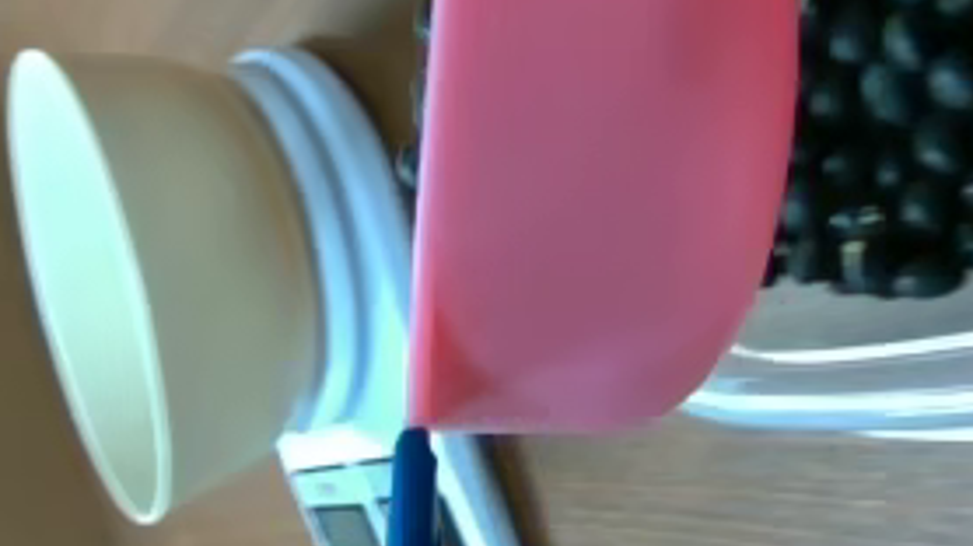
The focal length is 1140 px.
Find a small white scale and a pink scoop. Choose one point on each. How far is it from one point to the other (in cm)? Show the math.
Small white scale: pixel (334, 449), depth ≈ 44.2 cm
Pink scoop: pixel (614, 19), depth ≈ 10.1 cm
Gap across the image ≈ 10.9 cm
Depth gap = 44.2 − 10.1 = 34.1 cm
Distance = √(gap across the image² + depth gap²) = √(10.9² + 34.1²) = 35.8 cm
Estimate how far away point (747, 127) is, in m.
0.104
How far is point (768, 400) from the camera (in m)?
0.156
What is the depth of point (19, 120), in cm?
42.6
